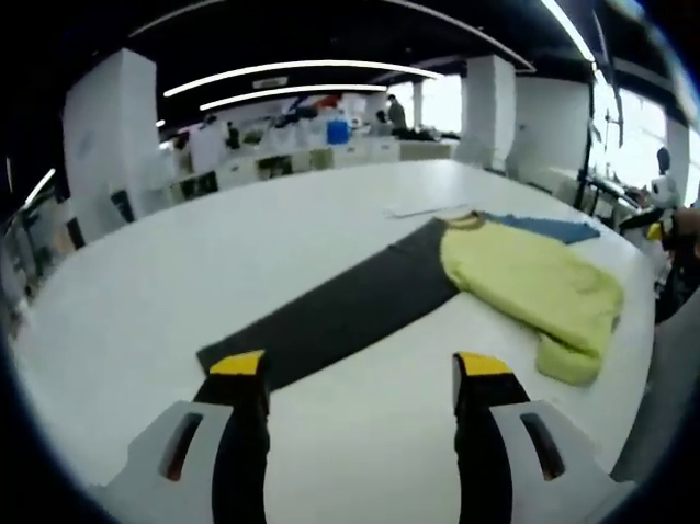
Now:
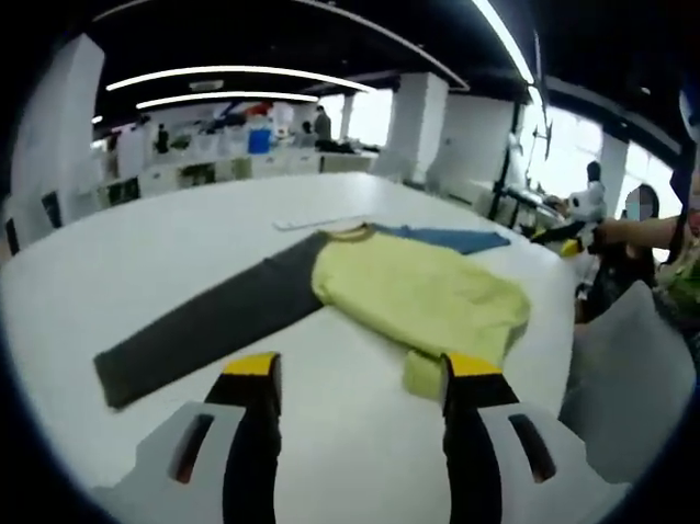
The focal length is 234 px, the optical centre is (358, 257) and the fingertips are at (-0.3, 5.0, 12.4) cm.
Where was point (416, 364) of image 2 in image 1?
[550, 348]
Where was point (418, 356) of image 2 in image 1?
[552, 341]
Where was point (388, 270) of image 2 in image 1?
[509, 258]
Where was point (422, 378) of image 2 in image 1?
[555, 362]
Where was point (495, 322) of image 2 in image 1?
[601, 312]
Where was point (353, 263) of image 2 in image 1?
[477, 250]
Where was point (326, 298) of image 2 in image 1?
[462, 284]
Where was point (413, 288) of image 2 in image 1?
[533, 276]
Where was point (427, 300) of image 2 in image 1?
[546, 288]
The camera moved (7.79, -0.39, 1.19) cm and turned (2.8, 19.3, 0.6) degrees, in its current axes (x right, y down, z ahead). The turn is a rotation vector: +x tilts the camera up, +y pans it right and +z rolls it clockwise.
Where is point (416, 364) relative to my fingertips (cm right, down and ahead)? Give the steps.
Match in image 1: (550, 348)
Lens distortion: too large to triangulate
Estimated depth ≈ 21.1 cm
Right of the camera ≈ 5.7 cm
Down from the camera ≈ 10.6 cm
Offset = (right, down, depth) − fingertips = (5.7, 10.6, 21.1) − (-0.3, 5.0, 12.4) = (6.0, 5.6, 8.7) cm
Between the fingers? no
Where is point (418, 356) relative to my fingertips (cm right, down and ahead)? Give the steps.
Match in image 1: (552, 341)
Lens distortion: too large to triangulate
Estimated depth ≈ 22.0 cm
Right of the camera ≈ 6.1 cm
Down from the camera ≈ 10.2 cm
Offset = (right, down, depth) − fingertips = (6.1, 10.2, 22.0) − (-0.3, 5.0, 12.4) = (6.4, 5.2, 9.6) cm
Between the fingers? no
